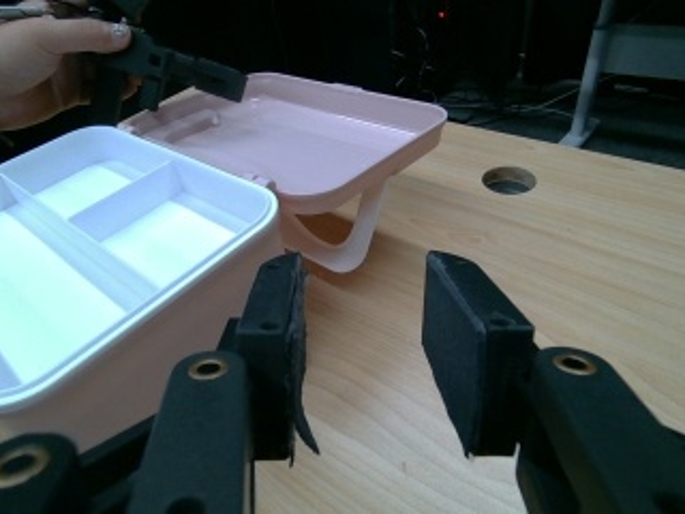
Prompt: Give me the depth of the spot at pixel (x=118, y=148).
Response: 338 millimeters, roughly.

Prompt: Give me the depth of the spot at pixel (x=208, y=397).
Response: 62 millimeters, roughly.

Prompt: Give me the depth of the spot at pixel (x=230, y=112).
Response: 429 millimeters, roughly.

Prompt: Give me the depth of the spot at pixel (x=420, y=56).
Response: 1950 millimeters, roughly.

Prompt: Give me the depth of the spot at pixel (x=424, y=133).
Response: 327 millimeters, roughly.

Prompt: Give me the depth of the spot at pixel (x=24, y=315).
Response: 235 millimeters, roughly.

